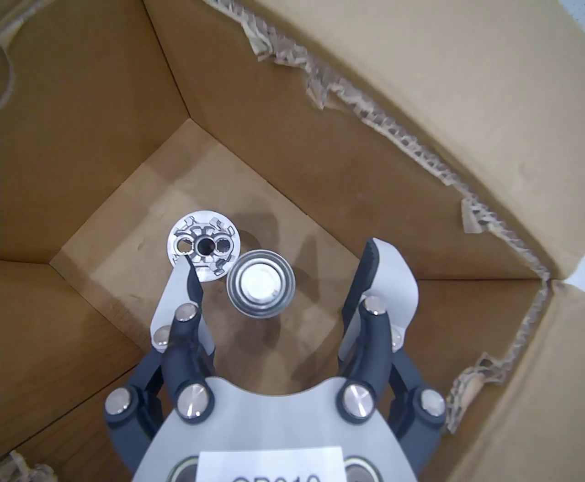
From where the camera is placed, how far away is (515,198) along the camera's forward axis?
9.3 centimetres

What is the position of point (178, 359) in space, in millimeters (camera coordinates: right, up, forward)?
(-33, -37, 70)

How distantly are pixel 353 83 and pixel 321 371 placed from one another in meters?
0.24

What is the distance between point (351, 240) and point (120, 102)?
23.6cm

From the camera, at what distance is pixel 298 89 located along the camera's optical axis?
0.11 meters

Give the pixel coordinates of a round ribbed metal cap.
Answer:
[261,283]

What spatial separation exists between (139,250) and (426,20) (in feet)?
0.90

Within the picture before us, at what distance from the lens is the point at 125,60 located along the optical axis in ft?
0.49

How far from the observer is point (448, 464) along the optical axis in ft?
0.28

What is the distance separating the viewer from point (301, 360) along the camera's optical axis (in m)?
0.23

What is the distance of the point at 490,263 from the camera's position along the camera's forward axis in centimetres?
11.4

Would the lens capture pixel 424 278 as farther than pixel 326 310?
No

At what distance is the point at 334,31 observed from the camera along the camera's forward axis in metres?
0.09

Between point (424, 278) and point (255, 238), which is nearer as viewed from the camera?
point (424, 278)

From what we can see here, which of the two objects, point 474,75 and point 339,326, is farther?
point 339,326

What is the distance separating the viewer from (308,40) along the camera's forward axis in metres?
0.09

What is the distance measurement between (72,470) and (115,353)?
10.1 centimetres

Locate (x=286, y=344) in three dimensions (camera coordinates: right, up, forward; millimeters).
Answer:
(2, -104, 226)
